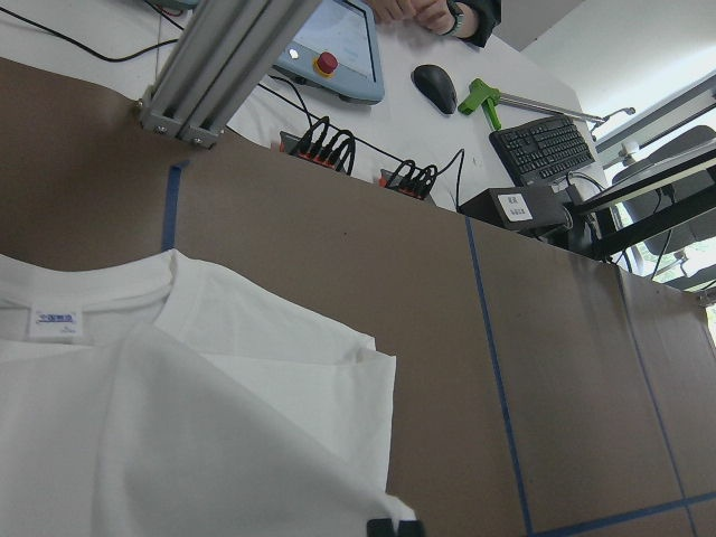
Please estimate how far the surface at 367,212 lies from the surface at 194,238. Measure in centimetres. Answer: ~21.6 cm.
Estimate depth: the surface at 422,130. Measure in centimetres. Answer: ~92.6 cm.
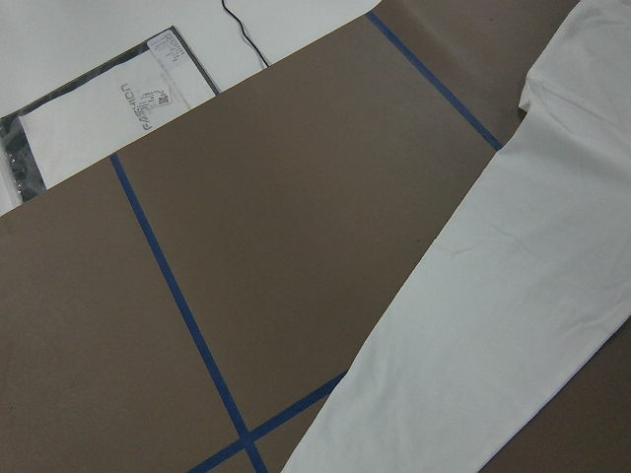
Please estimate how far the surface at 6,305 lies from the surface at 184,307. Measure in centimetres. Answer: ~22.0 cm.
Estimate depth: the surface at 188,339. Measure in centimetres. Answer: ~49.2 cm.
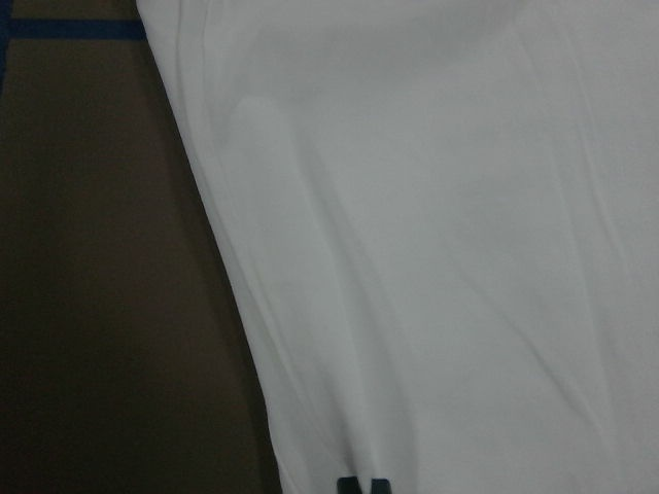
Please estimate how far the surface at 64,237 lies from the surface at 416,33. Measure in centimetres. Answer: ~17.5 cm.
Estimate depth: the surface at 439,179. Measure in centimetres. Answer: ~20.9 cm.
